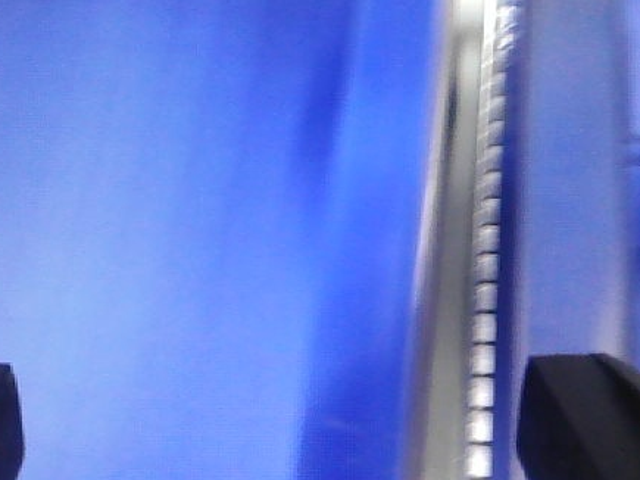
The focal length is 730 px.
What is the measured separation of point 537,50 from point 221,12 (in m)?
0.137

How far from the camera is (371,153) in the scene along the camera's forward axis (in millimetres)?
193

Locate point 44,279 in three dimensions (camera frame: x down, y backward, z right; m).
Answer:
(0.016, -0.281, -0.109)

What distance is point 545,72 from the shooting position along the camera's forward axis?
11.44 inches

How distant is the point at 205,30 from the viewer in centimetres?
32.0

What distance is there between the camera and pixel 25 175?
295 millimetres

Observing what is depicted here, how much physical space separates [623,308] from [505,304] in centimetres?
3.7

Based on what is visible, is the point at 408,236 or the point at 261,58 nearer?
the point at 408,236

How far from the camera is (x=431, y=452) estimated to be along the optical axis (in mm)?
296

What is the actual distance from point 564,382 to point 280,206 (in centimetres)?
19.8

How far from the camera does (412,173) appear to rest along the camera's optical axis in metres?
0.191

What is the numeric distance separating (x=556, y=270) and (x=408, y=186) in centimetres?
9.1

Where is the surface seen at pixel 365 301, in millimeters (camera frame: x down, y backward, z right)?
(15, -179, 11)

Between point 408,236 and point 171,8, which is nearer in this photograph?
point 408,236

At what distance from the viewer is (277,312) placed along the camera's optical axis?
0.924 feet

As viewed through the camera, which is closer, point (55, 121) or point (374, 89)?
point (374, 89)

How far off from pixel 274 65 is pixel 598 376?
23.7cm

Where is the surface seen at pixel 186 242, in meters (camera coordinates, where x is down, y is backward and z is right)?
(0.001, -0.288, -0.054)

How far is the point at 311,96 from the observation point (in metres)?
0.313

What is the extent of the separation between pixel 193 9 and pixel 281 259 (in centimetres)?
12.5

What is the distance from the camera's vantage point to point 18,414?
0.115m
